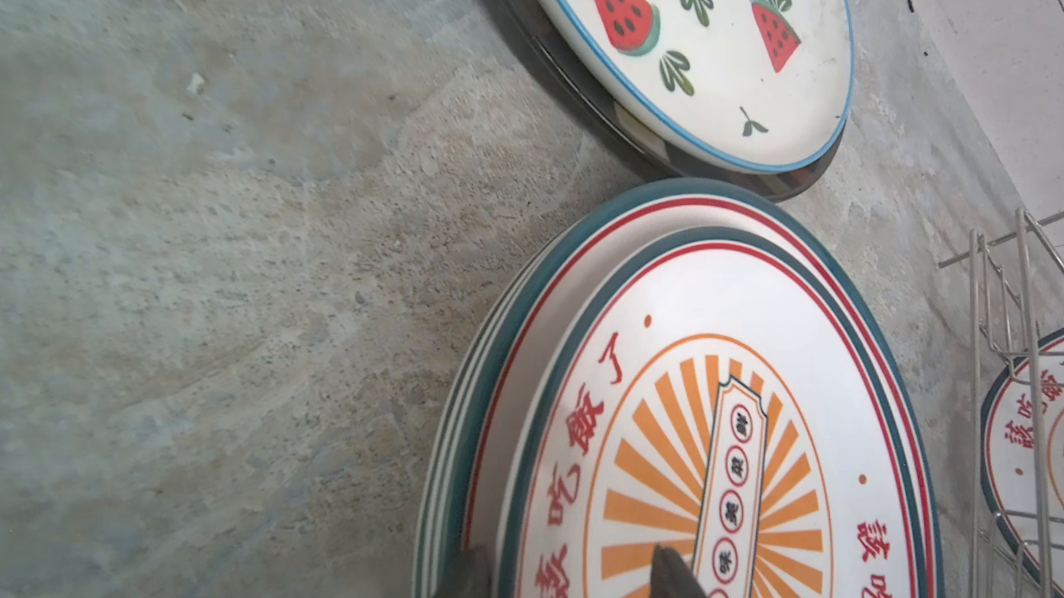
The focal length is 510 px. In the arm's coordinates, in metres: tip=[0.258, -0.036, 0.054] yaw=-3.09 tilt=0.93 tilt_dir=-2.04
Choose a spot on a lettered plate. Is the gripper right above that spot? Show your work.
Lettered plate: pixel (709, 438)
Going straight down, the gripper lands at: (527, 565)
Error right in the image ≈ 0.068 m
Error up in the image ≈ 0.024 m
Image right, in the arm's axes = (cos(yaw), sin(yaw)) = (cos(-3.09), sin(-3.09)) = (-0.999, -0.052)
Image up, in the arm's axes = (-sin(yaw), cos(yaw)) = (0.052, -0.999)
Move = error right × image right + error up × image up = 0.068 × (-0.999, -0.052) + 0.024 × (0.052, -0.999) = (-0.067, -0.028) m
Goal = tip + move = (0.258, -0.036) + (-0.067, -0.028) = (0.191, -0.064) m
Length of the move = √((-0.067)² + (-0.028)²) = 0.073 m
Lined up (within 0.02 m)? 0.073 ≥ 0.02, so no
